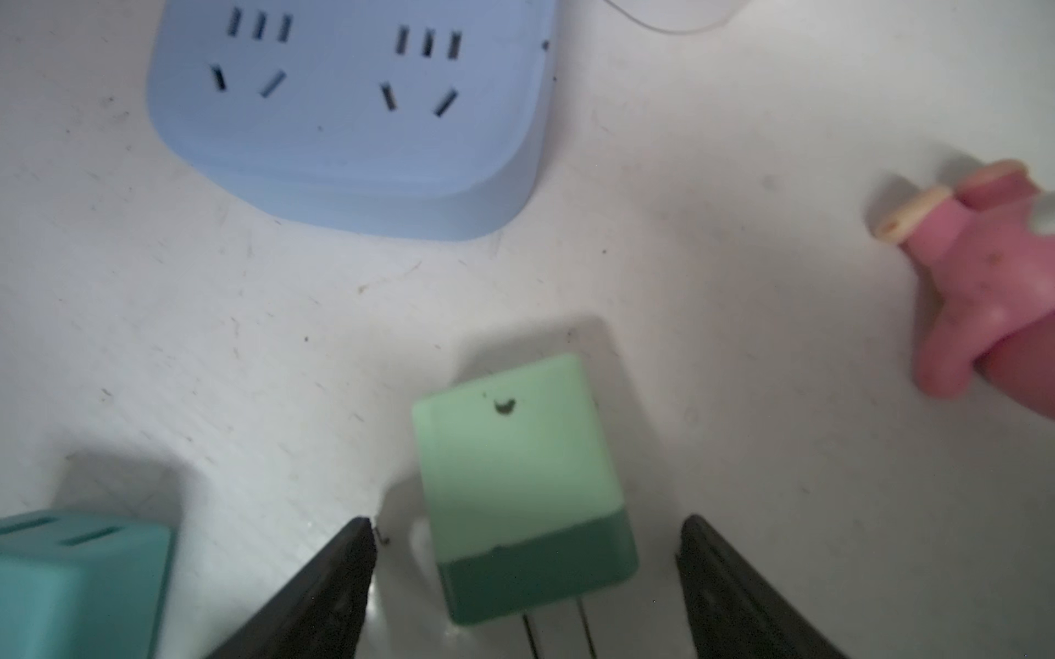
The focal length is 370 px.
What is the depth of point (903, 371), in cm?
10.2
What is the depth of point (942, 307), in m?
0.098
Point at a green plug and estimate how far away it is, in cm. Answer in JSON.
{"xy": [514, 456], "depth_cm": 7.7}
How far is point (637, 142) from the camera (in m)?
0.113
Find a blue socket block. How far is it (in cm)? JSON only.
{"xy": [342, 114], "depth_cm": 8.5}
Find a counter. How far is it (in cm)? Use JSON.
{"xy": [742, 456], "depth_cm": 10.0}
